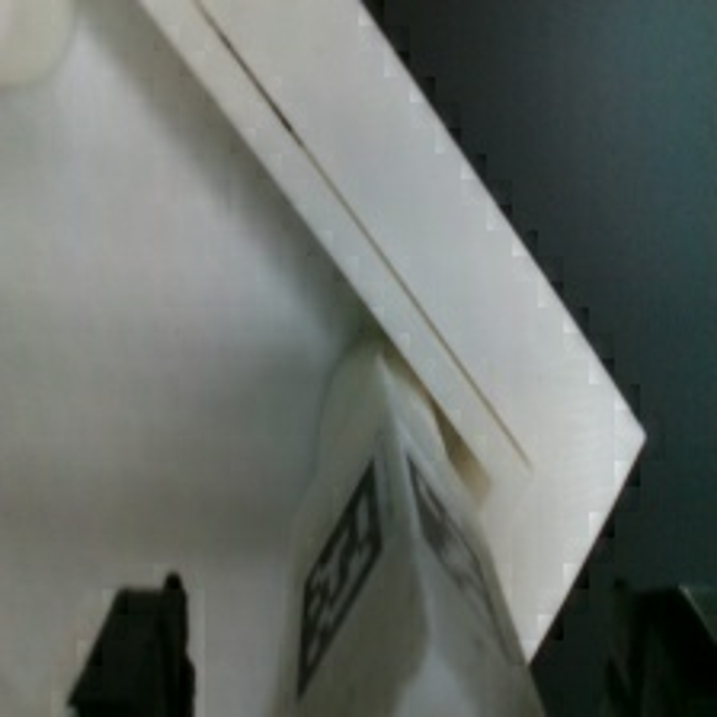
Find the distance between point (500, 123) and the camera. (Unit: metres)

0.14 metres.

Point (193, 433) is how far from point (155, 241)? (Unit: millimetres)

31 millimetres.

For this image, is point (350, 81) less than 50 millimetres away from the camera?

No.

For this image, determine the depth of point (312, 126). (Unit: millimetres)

104 millimetres.

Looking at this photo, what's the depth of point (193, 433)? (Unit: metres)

0.14 metres.

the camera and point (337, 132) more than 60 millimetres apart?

Yes.

